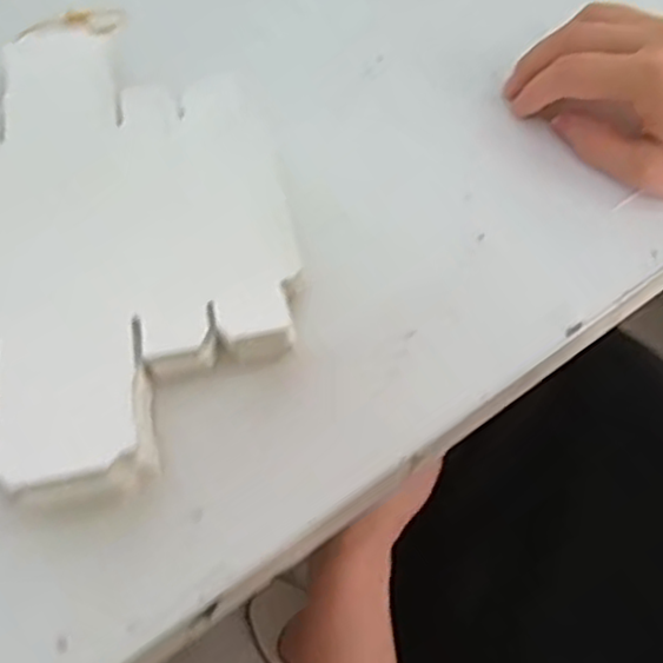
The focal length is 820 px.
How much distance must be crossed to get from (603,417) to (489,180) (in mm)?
162

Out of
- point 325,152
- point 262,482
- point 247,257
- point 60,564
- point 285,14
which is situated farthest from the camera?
point 285,14

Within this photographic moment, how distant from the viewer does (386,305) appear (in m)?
0.348

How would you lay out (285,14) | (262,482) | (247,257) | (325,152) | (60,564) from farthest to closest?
(285,14) → (325,152) → (247,257) → (262,482) → (60,564)

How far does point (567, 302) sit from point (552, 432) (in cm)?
14.5

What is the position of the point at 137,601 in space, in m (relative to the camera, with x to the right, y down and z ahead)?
(-0.066, 0.092, 0.281)

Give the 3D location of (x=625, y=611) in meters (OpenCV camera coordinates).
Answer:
(0.157, 0.149, 0.447)

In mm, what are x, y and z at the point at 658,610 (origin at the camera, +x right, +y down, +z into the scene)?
(172, 147, 442)

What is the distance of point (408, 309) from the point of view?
0.349 meters

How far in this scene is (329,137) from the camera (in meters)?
0.399

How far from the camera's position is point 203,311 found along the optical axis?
32.2cm

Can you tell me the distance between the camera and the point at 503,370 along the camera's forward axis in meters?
0.338

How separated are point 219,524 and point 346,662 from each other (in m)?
0.129

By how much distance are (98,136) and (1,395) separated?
143mm

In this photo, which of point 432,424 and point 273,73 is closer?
point 432,424

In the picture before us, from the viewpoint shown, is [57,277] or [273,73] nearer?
[57,277]

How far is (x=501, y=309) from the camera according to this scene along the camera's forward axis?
352 mm

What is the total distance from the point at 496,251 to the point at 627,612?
0.218 m

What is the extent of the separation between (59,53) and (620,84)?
271 millimetres

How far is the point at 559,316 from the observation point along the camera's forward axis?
352 millimetres

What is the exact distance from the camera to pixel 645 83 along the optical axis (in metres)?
0.359

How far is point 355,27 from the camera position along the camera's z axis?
0.454 meters
